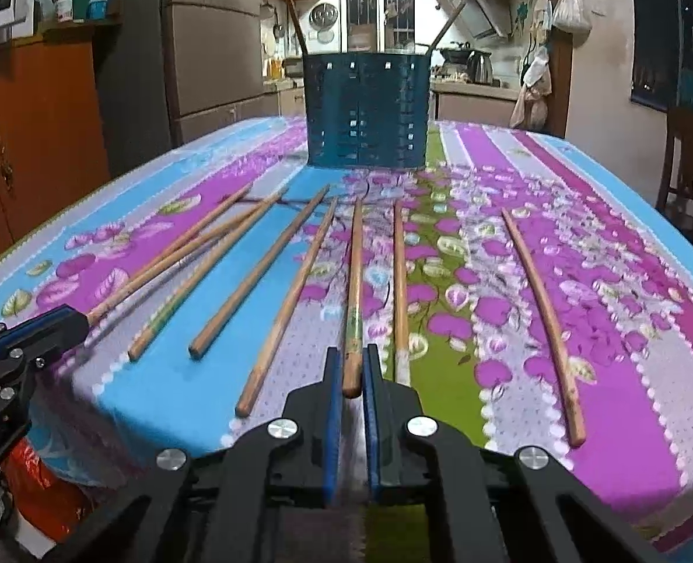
I want to know how far the point at column 230, row 242 is from the camera. Tell me briefly.
It's roughly 261 millimetres from the lens.

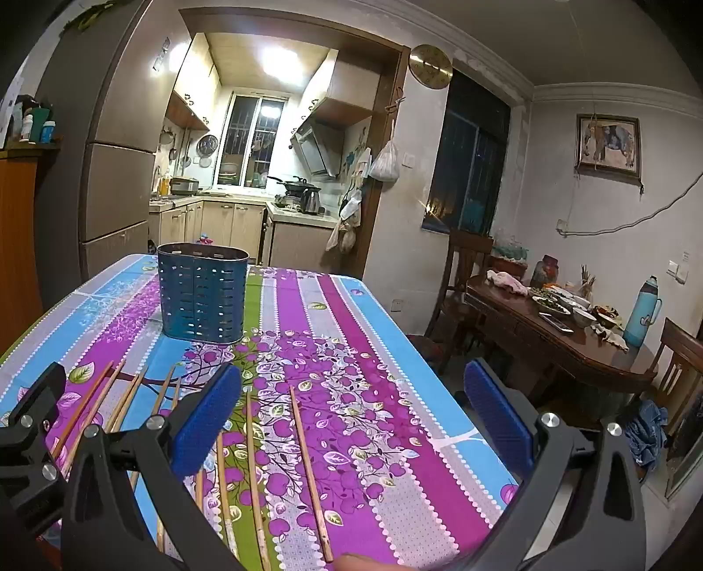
I want to know how far the point at column 501, row 96 is from the camera. Tell me briefly.
It's roughly 1652 millimetres from the lens.

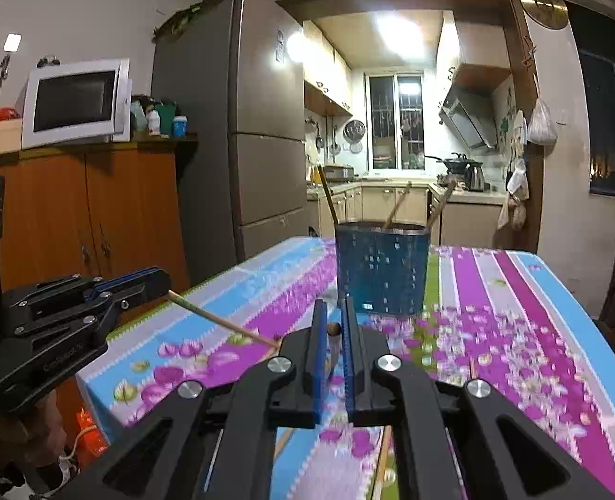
I want to know how far the point at column 168, row 324 is from the camera. Tell me briefly.
It's roughly 447 millimetres from the lens.

